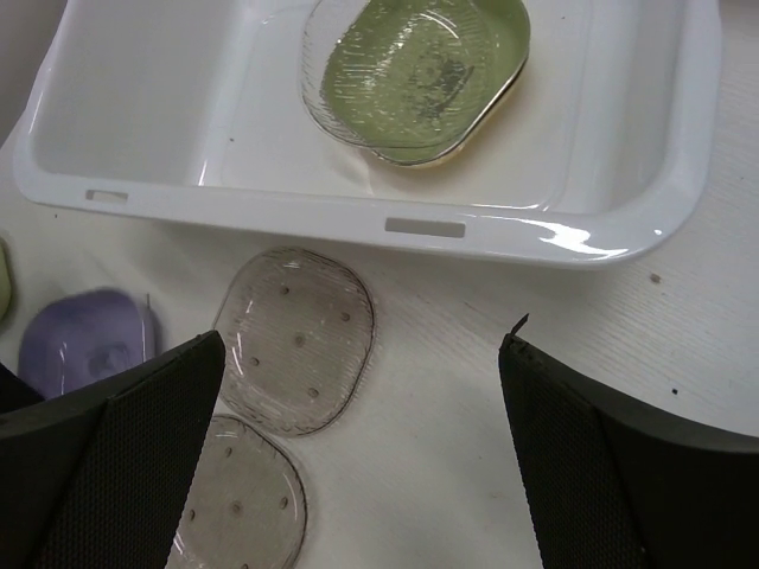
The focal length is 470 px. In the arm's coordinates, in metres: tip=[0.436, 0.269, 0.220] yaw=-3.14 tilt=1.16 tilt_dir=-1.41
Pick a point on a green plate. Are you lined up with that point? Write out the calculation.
Green plate: pixel (418, 71)
Going straight down, the gripper lands at: (467, 378)
Gap right in the picture: about -0.028 m
Gap up in the picture: about 0.246 m
Picture right, in the arm's axes = (cos(yaw), sin(yaw)) = (cos(-3.14), sin(-3.14)) = (-1.000, -0.002)
Picture up, in the arm's axes = (-sin(yaw), cos(yaw)) = (0.002, -1.000)
Move = gap right * picture right + gap up * picture up = -0.028 * (-1.000, -0.002) + 0.246 * (0.002, -1.000) = (0.028, -0.246) m
Goal = tip + move = (0.436, 0.269) + (0.028, -0.246) = (0.464, 0.023) m
Distance to move = sqrt(0.028^2 + (-0.246)^2) = 0.248 m
Lined up (within 0.02 m)? 0.248 >= 0.02, so no
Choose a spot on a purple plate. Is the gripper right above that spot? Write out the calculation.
Purple plate: pixel (96, 334)
Going straight down, the gripper lands at: (467, 378)
Gap right in the picture: about -0.358 m
Gap up in the picture: about 0.044 m
Picture right, in the arm's axes = (cos(yaw), sin(yaw)) = (cos(-3.14), sin(-3.14)) = (-1.000, -0.002)
Picture up, in the arm's axes = (-sin(yaw), cos(yaw)) = (0.002, -1.000)
Move = gap right * picture right + gap up * picture up = -0.358 * (-1.000, -0.002) + 0.044 * (0.002, -1.000) = (0.358, -0.043) m
Goal = tip + move = (0.436, 0.269) + (0.358, -0.043) = (0.794, 0.226) m
Distance to move = sqrt(0.358^2 + (-0.043)^2) = 0.361 m
Lined up (within 0.02 m)? 0.361 >= 0.02, so no
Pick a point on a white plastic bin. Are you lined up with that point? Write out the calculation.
White plastic bin: pixel (167, 113)
Going straight down, the gripper lands at: (467, 378)
Gap right in the picture: about -0.257 m
Gap up in the picture: about 0.238 m
Picture right, in the arm's axes = (cos(yaw), sin(yaw)) = (cos(-3.14), sin(-3.14)) = (-1.000, -0.002)
Picture up, in the arm's axes = (-sin(yaw), cos(yaw)) = (0.002, -1.000)
Move = gap right * picture right + gap up * picture up = -0.257 * (-1.000, -0.002) + 0.238 * (0.002, -1.000) = (0.257, -0.237) m
Goal = tip + move = (0.436, 0.269) + (0.257, -0.237) = (0.693, 0.032) m
Distance to move = sqrt(0.257^2 + (-0.237)^2) = 0.350 m
Lined up (within 0.02 m)? 0.350 >= 0.02, so no
